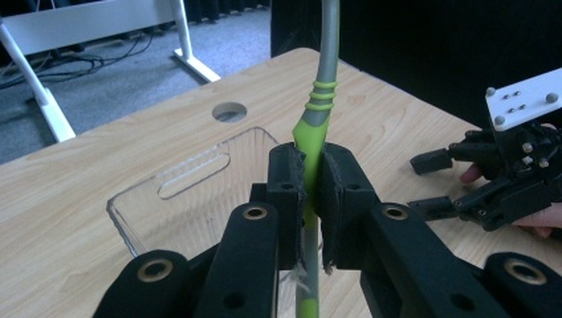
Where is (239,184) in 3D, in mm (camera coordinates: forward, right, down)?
(232, -34, 20)

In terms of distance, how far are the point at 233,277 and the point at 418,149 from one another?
37.8 cm

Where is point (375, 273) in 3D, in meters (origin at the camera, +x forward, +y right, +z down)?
(0.073, 0.024, 0.029)

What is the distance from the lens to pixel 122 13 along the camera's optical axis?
1.349m

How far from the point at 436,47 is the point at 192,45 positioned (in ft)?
4.757

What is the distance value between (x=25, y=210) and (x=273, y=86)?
348 millimetres

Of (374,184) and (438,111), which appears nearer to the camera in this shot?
(374,184)

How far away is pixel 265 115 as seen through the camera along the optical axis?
0.412 m

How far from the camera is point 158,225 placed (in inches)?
7.68

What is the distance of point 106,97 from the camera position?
1.439 m

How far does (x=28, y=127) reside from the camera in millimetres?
1281

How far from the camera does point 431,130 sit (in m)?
0.407

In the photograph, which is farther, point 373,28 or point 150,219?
point 373,28

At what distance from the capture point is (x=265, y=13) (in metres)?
2.316

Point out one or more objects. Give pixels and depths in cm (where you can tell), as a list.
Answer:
- green toothbrush (309,142): 9.9 cm
- clear tray (192,192)

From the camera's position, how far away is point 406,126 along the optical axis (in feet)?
1.347

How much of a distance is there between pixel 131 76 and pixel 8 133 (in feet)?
1.999

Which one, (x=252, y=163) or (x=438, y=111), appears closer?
(x=252, y=163)
